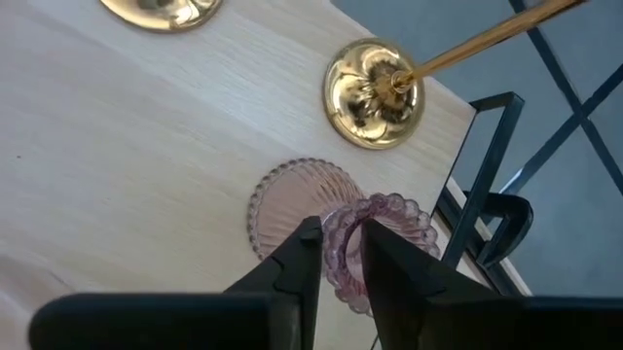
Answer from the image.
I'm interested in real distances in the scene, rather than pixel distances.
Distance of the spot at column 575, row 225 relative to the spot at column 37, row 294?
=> About 200.4 centimeters
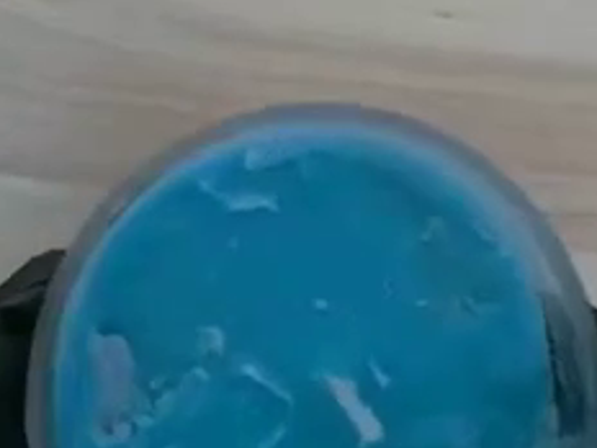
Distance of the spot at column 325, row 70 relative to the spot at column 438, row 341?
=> About 5.2 centimeters
